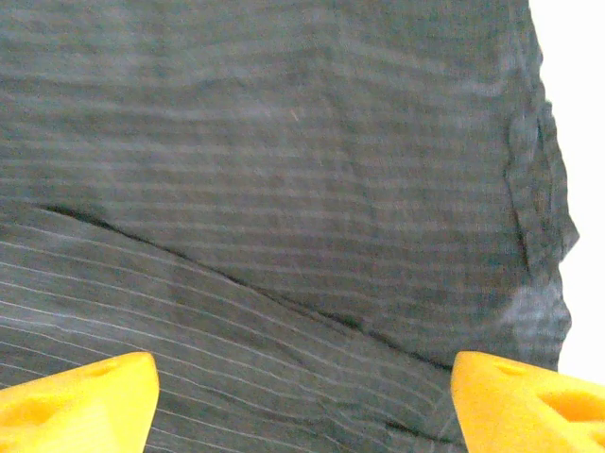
Query: what is distance between the surface at column 335, row 85 and the surface at column 564, row 94
a) 8 centimeters b) 13 centimeters
Result: b)
Query: From where the camera is, is the surface at column 508, row 393 the more distant one compared to the surface at column 472, row 302?
a) Yes b) No
Result: b)
Query: Kindly provide the distance between the surface at column 129, row 129 and the surface at column 472, row 302.
a) 45 centimeters b) 23 centimeters
Result: b)
Query: how about the surface at column 337, row 295, is it farther than 12 centimeters from the camera
a) Yes b) No
Result: a)
